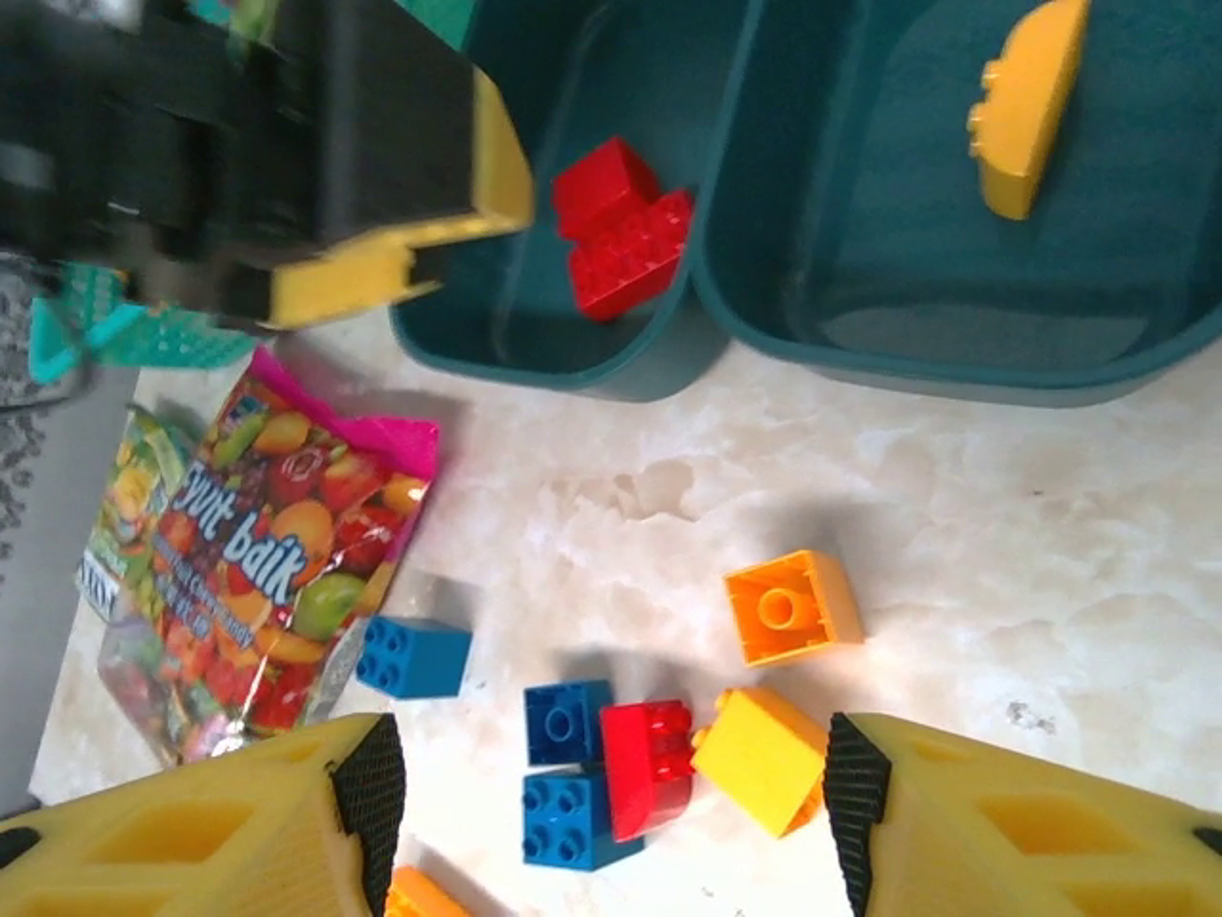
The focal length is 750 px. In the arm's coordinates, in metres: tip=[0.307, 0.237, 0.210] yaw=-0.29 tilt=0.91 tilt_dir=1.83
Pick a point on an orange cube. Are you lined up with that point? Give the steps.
Orange cube: pixel (793, 606)
Spot straight below the gripper: (938, 707)
Gap right in the picture ~ -0.035 m
Gap up in the picture ~ 0.032 m
Picture right, in the arm's axes = (cos(yaw), sin(yaw)) = (cos(-0.29), sin(-0.29)) = (0.958, -0.286)
Picture up, in the arm's axes = (-sin(yaw), cos(yaw)) = (0.286, 0.958)
Move = gap right * picture right + gap up * picture up = -0.035 * (0.958, -0.286) + 0.032 * (0.286, 0.958) = (-0.024, 0.041) m
Target = tip + move = (0.307, 0.237) + (-0.024, 0.041) = (0.283, 0.278) m
Length of the move = sqrt((-0.024)**2 + 0.041**2) = 0.048 m
Lined up (within 0.02 m)? 0.048 >= 0.02, so no
